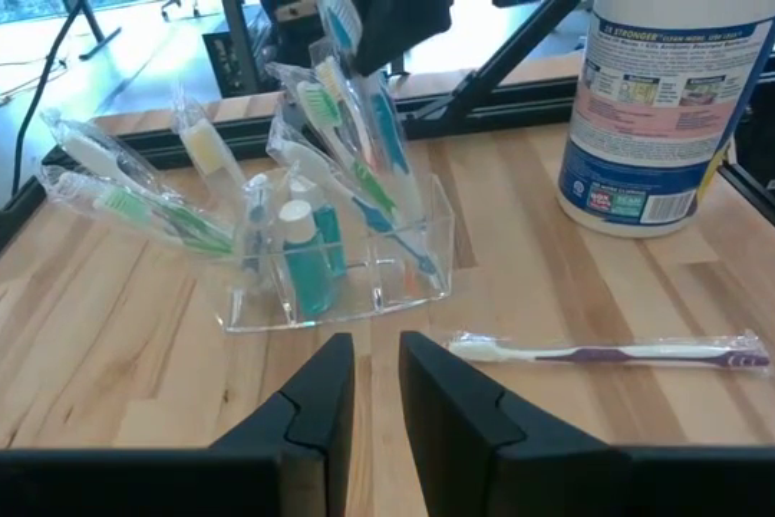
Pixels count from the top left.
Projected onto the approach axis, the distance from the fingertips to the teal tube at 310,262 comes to 21 cm.
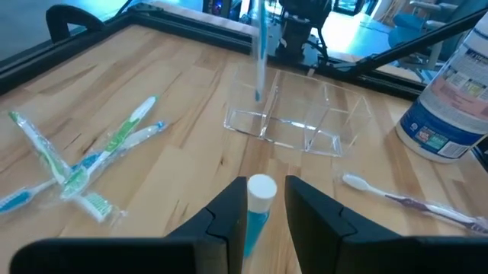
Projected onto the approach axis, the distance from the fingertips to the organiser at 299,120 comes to 30 cm.
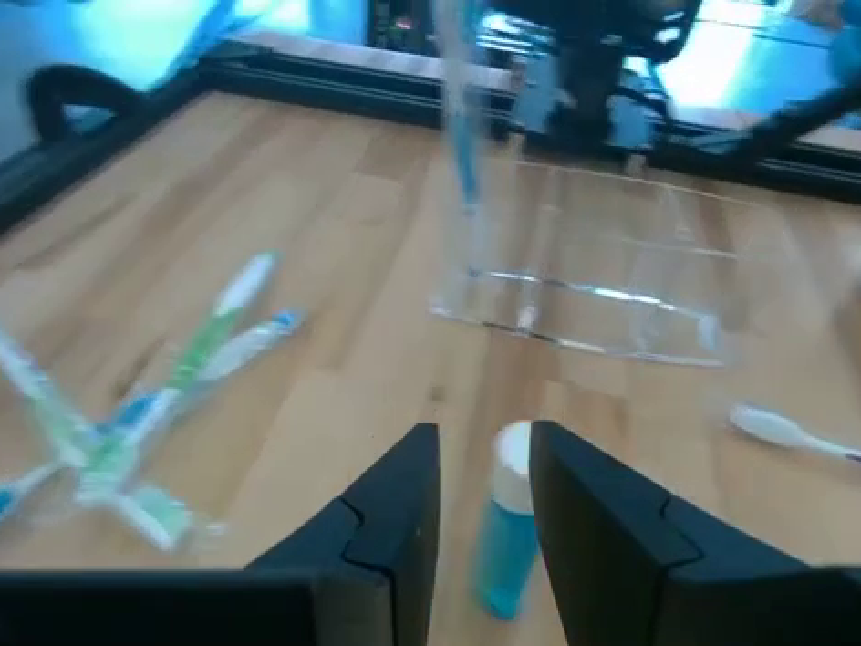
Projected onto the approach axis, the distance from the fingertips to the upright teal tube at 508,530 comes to 6 cm.
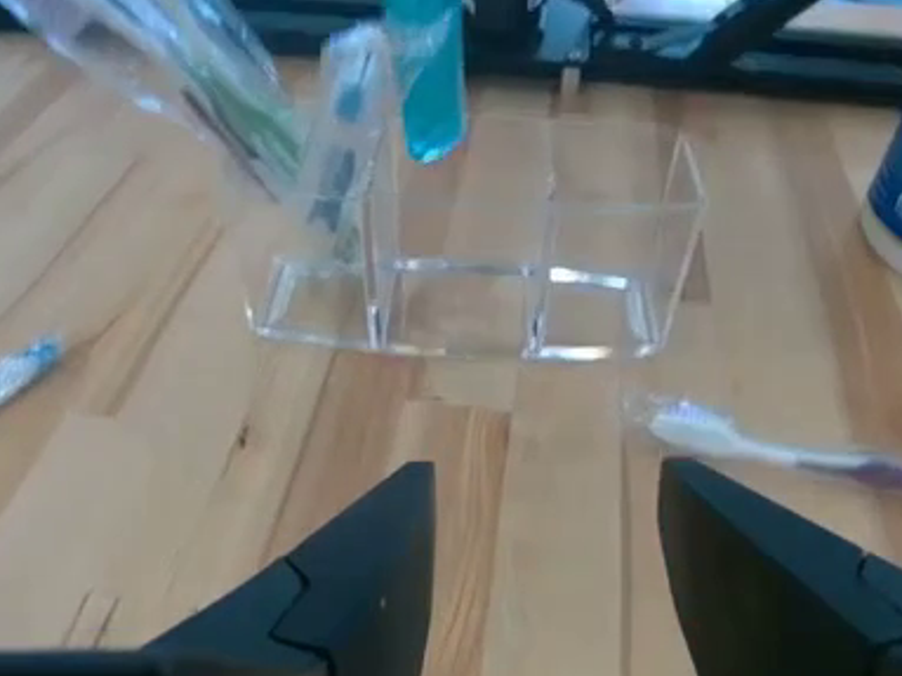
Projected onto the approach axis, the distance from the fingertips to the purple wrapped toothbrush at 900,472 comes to 15 cm.
